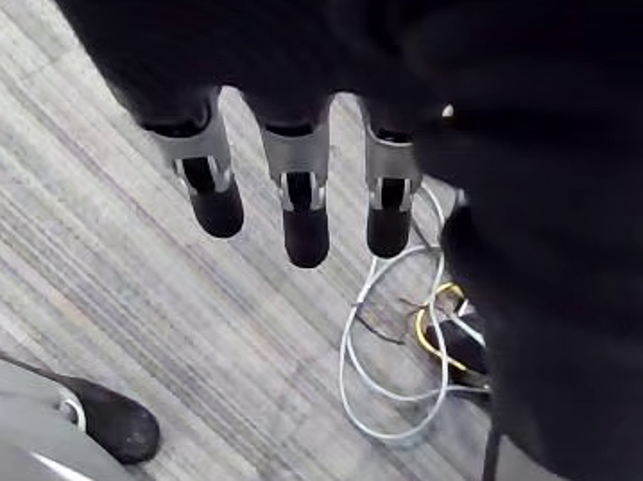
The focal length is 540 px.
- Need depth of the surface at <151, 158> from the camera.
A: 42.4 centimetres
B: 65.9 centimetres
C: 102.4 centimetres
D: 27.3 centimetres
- B
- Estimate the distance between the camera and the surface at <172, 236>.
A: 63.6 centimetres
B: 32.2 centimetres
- A
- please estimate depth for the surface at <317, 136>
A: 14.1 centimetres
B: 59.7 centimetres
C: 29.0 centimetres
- A
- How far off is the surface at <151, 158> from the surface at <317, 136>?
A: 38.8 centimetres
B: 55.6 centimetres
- B
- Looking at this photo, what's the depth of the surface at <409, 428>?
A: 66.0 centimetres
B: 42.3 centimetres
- A
